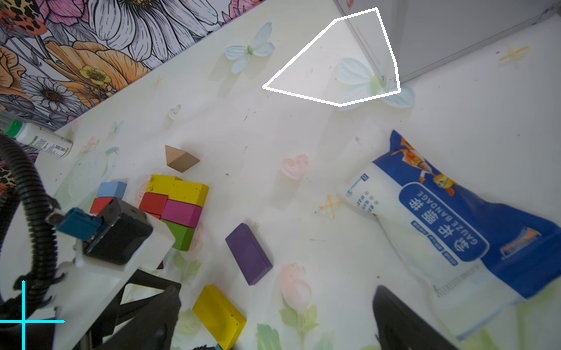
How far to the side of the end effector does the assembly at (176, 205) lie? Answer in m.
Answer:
left: 0.145 m
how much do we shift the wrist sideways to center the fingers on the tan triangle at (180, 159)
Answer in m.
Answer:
left: 0.150 m
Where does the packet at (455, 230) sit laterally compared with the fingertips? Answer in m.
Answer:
right: 0.128 m
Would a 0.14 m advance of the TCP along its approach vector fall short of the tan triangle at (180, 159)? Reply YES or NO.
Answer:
YES
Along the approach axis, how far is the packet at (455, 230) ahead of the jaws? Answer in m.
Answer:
0.049 m
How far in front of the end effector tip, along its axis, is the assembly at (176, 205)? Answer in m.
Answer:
0.178 m
